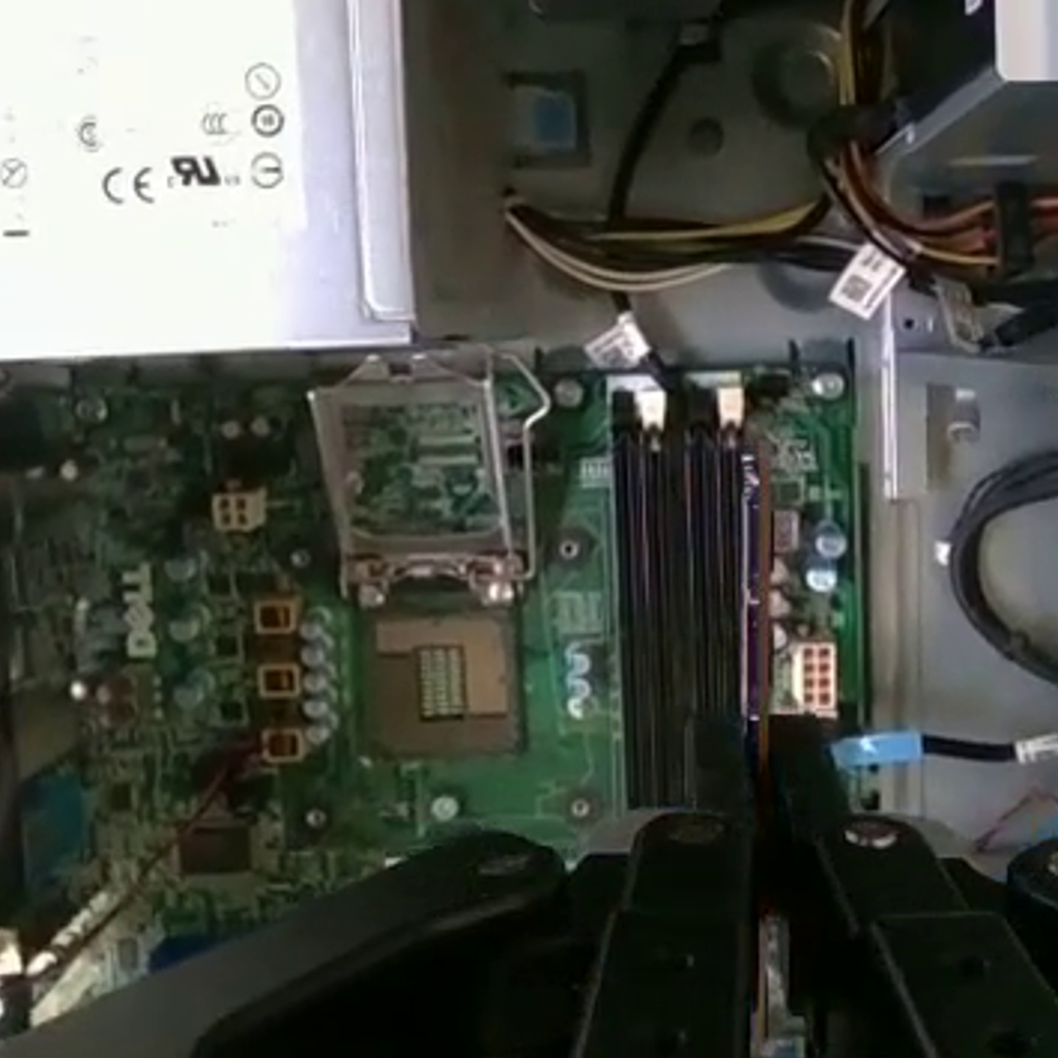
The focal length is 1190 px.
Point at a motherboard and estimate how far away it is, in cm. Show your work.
Position in the image: (369, 611)
Edge pixels: (74, 691), (862, 650)
Size in pixels = sqrt((862 - 74)**2 + (691 - 650)**2) = 789 px
Real size ~ 22.0 cm
Depth = focal length * real size / size in pixels = 1190 * 22.0 / 789 = 33.2 cm
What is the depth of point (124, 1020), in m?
0.084
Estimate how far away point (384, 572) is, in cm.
32.3
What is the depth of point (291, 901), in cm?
33.5
